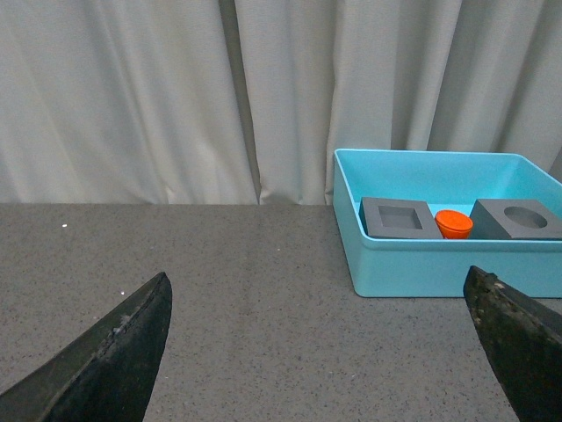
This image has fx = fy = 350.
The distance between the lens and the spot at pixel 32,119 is 21.0 inches.
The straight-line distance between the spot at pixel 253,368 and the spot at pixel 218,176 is 13.3 inches.
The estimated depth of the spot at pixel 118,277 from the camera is 18.6 inches.
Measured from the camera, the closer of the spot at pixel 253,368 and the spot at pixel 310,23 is the spot at pixel 253,368.
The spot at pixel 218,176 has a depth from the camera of 23.8 inches.
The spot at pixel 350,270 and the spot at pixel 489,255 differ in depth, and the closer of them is the spot at pixel 489,255.
